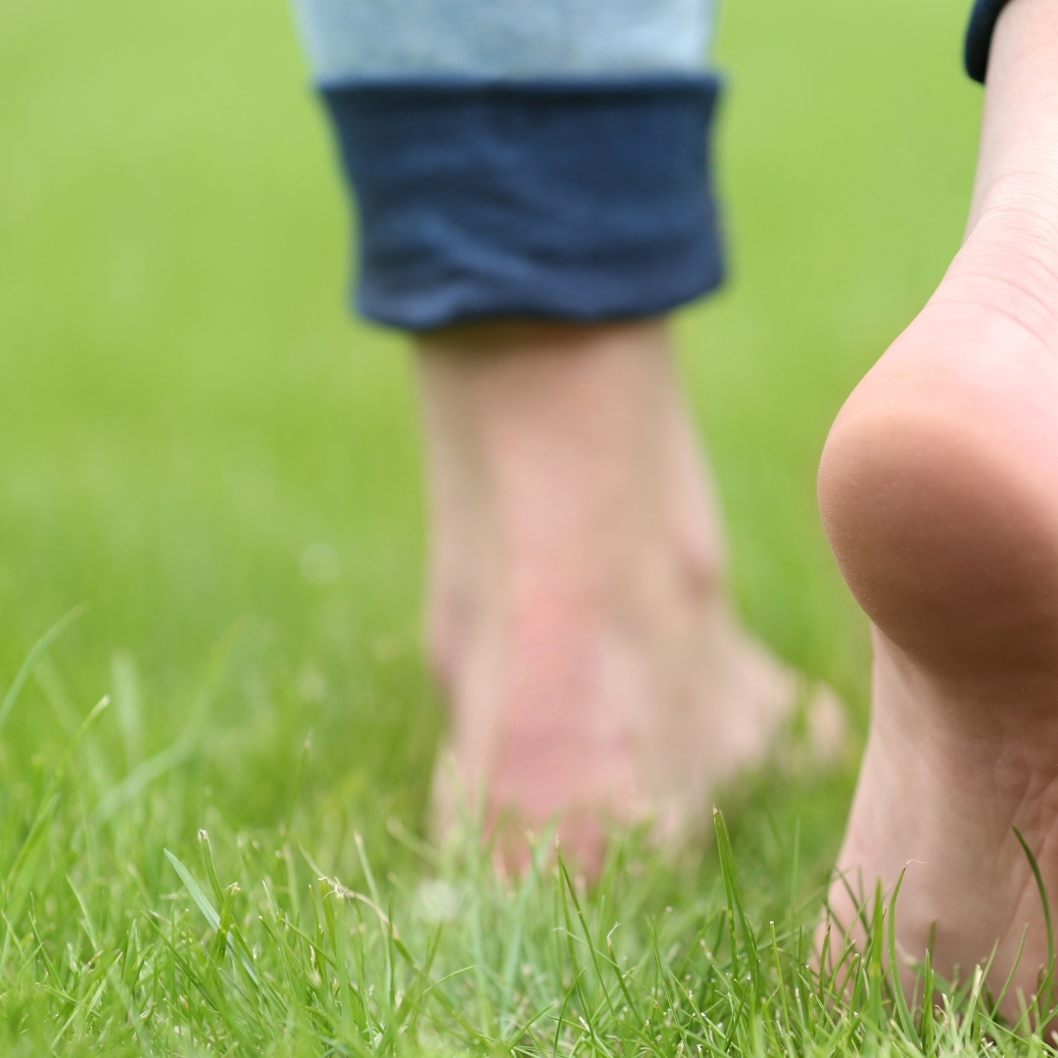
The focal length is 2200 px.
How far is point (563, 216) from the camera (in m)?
0.777
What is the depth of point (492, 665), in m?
0.814
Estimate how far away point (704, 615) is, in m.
0.856
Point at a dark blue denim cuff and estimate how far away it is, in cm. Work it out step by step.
Position in the image: (528, 196)
Edges: (356, 192), (709, 196)
Size in pixels = √((709 - 356)² + (196 - 192)²) = 353 px
Real size ≈ 12.5 cm
Depth = focal length · real size / size in pixels = 2200 · 12.5 / 353 = 77.9 cm
